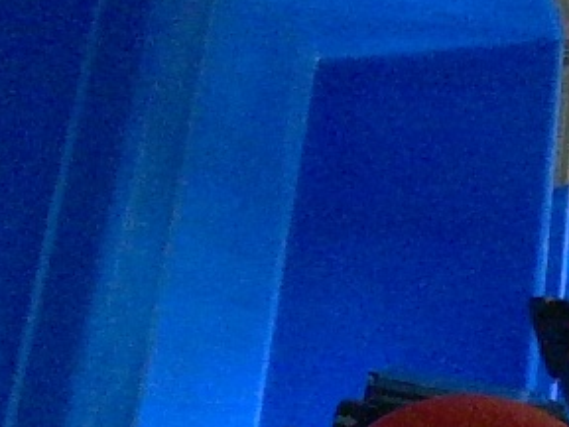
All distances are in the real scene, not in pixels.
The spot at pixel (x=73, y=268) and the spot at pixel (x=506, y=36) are 43.9 centimetres apart.
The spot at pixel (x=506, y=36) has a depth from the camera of 51.8 centimetres.
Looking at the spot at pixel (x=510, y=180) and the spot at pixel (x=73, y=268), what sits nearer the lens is the spot at pixel (x=73, y=268).
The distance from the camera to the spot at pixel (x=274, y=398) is 52.3 centimetres.
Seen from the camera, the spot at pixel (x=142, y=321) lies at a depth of 14.4 centimetres.
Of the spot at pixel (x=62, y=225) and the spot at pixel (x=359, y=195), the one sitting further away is the spot at pixel (x=359, y=195).
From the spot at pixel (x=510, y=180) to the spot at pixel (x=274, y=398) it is 21.3 centimetres.
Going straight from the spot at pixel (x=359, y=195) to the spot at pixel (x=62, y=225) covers 41.1 centimetres.
